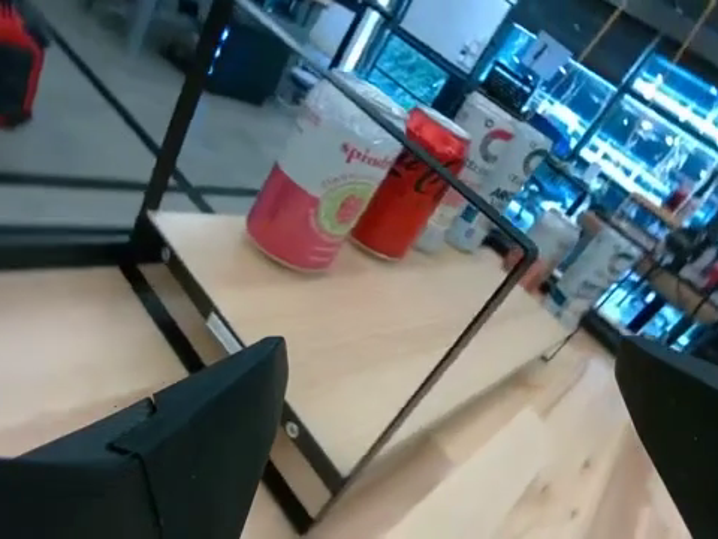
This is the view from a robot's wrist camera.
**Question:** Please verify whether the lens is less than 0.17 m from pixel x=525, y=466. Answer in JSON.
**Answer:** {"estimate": false}

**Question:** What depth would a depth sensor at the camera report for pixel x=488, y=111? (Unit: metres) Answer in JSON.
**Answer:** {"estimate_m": 0.43}

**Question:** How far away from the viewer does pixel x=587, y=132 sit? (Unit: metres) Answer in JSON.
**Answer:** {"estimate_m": 3.41}

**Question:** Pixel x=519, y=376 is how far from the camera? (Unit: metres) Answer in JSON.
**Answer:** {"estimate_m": 0.50}

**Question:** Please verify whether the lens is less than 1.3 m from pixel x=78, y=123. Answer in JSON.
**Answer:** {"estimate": false}

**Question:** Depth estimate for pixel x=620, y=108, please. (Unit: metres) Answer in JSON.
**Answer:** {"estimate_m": 3.30}

